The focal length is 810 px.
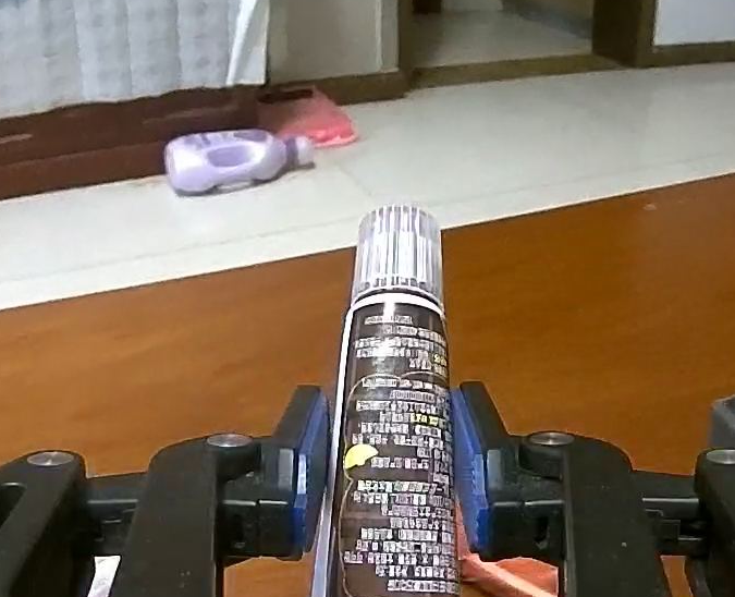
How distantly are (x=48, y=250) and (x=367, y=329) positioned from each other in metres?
1.539

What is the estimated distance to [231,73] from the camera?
179.9cm

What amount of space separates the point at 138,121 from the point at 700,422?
1643 millimetres

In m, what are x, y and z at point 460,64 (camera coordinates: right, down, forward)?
(0.316, -0.794, 2.699)

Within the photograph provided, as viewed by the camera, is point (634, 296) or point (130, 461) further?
point (634, 296)

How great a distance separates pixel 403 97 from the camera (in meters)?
2.415

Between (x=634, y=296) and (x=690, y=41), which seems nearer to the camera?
(x=634, y=296)

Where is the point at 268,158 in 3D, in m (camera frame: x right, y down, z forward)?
(-0.222, -0.310, 1.801)

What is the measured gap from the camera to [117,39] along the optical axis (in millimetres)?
1669

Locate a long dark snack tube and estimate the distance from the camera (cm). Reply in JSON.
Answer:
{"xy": [395, 443], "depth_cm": 13.0}

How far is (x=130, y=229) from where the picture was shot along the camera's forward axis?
5.375 ft

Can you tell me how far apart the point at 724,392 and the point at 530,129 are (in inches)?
73.39

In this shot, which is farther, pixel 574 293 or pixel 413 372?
pixel 574 293

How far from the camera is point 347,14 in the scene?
2.259m

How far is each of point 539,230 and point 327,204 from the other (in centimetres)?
120.9

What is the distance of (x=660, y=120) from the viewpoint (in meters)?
2.235

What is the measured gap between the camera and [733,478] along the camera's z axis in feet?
0.320

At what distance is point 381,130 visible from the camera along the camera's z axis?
7.012ft
